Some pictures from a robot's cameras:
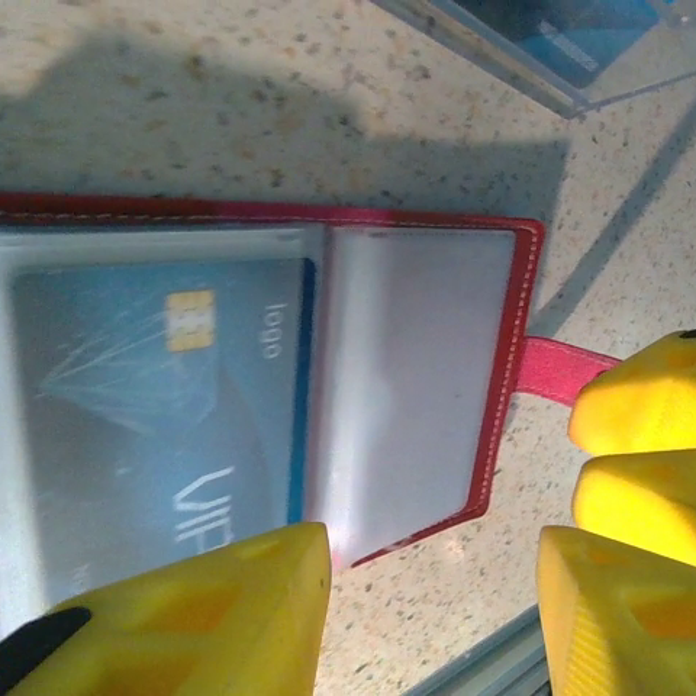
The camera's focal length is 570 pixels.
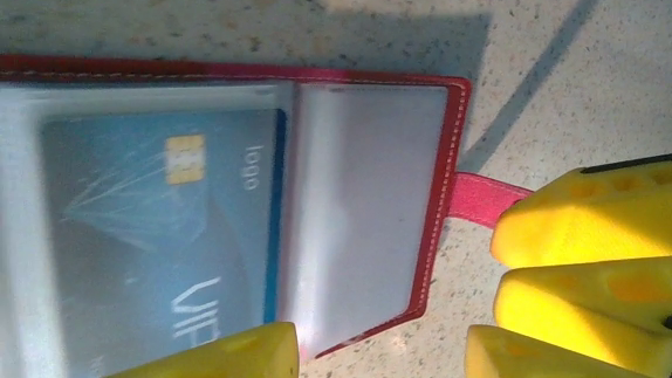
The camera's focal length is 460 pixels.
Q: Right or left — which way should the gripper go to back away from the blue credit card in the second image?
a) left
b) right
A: b
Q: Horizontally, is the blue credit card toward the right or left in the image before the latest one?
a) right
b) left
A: b
